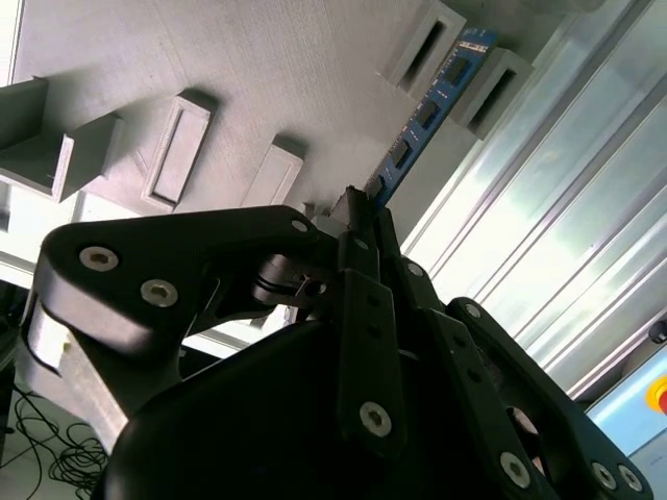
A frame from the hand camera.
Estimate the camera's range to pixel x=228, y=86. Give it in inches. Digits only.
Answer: 7.5
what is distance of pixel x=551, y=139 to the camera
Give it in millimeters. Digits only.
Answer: 211
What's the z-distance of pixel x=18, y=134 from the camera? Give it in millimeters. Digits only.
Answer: 185
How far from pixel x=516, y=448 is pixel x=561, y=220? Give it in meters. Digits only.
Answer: 0.196
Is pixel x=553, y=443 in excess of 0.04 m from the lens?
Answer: yes
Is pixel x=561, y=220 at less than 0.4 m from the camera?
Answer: yes
